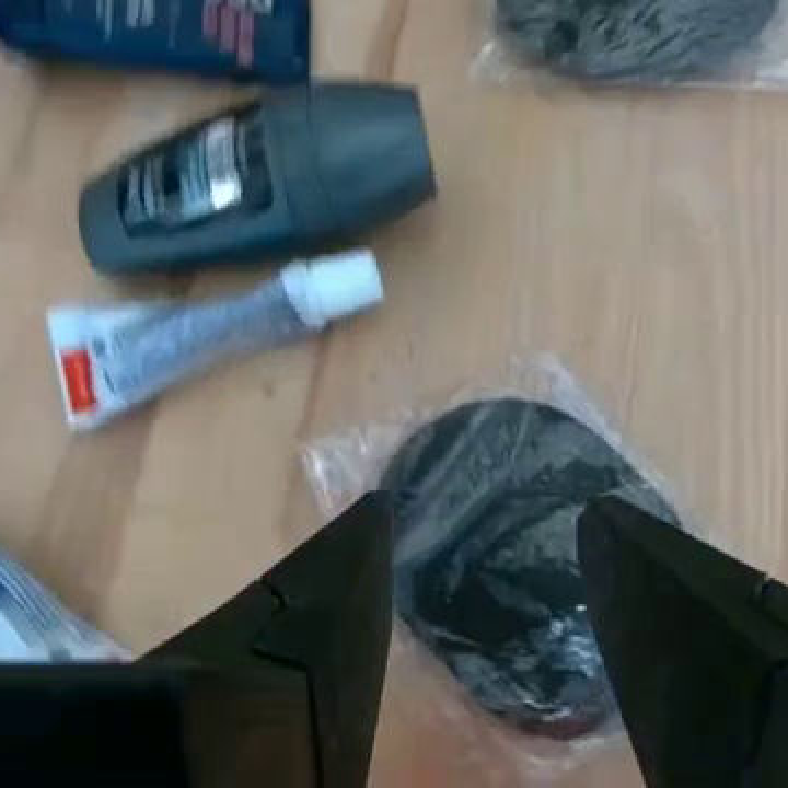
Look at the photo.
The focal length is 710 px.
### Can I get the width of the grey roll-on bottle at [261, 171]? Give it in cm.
4.3 centimetres or so.

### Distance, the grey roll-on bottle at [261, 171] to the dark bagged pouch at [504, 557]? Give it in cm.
Looks like 12.2 centimetres.

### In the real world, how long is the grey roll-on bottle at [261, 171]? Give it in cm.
Probably 10.4 centimetres.

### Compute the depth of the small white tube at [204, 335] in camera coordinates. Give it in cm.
Its depth is about 19.5 centimetres.

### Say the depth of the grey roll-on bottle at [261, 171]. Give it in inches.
I'd say 7.5 inches.

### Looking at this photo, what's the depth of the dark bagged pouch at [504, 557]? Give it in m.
It's roughly 0.188 metres from the lens.

